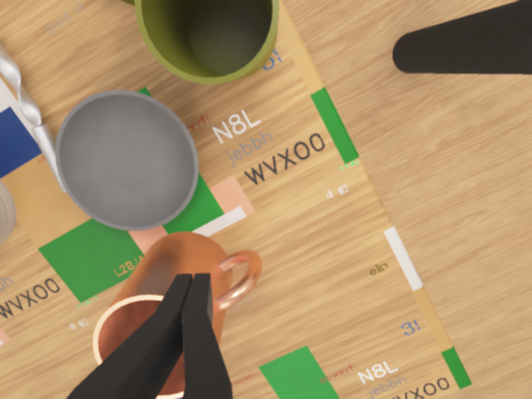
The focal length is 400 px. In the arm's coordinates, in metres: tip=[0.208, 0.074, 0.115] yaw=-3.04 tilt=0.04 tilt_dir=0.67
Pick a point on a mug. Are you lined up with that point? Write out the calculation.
Mug: at (156, 283)
Going straight down, the gripper lands at: (235, 177)
Error right in the image ~ -0.045 m
Error up in the image ~ -0.046 m
Image right, in the arm's axes = (cos(yaw), sin(yaw)) = (cos(-3.04), sin(-3.04)) = (-0.995, -0.101)
Image up, in the arm's axes = (-sin(yaw), cos(yaw)) = (0.101, -0.995)
Move = error right * image right + error up * image up = -0.045 * (-0.995, -0.101) + (-0.046) * (0.101, -0.995) = (0.040, 0.050) m
Goal = tip + move = (0.208, 0.074) + (0.040, 0.050) = (0.248, 0.124) m
Distance to move = sqrt(0.040**2 + 0.050**2) = 0.064 m
Lined up (within 0.02 m)? 0.064 >= 0.02, so no
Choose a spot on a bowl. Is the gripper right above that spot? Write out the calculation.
Bowl: at (126, 160)
Going straight down, the gripper lands at: (235, 177)
Error right in the image ~ -0.085 m
Error up in the image ~ 0.018 m
Image right, in the arm's axes = (cos(yaw), sin(yaw)) = (cos(-3.04), sin(-3.04)) = (-0.995, -0.101)
Image up, in the arm's axes = (-sin(yaw), cos(yaw)) = (0.101, -0.995)
Move = error right * image right + error up * image up = -0.085 * (-0.995, -0.101) + 0.018 * (0.101, -0.995) = (0.086, -0.009) m
Goal = tip + move = (0.208, 0.074) + (0.086, -0.009) = (0.294, 0.065) m
Distance to move = sqrt(0.086**2 + (-0.009)**2) = 0.086 m
Lined up (within 0.02 m)? 0.086 >= 0.02, so no
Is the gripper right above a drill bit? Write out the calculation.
Drill bit: at (30, 111)
Going straight down, the gripper lands at: (235, 177)
Error right in the image ~ -0.150 m
Error up in the image ~ 0.057 m
Image right, in the arm's axes = (cos(yaw), sin(yaw)) = (cos(-3.04), sin(-3.04)) = (-0.995, -0.101)
Image up, in the arm's axes = (-sin(yaw), cos(yaw)) = (0.101, -0.995)
Move = error right * image right + error up * image up = -0.150 * (-0.995, -0.101) + 0.057 * (0.101, -0.995) = (0.155, -0.042) m
Goal = tip + move = (0.208, 0.074) + (0.155, -0.042) = (0.363, 0.032) m
Distance to move = sqrt(0.155**2 + (-0.042)**2) = 0.161 m
Lined up (within 0.02 m)? 0.161 >= 0.02, so no
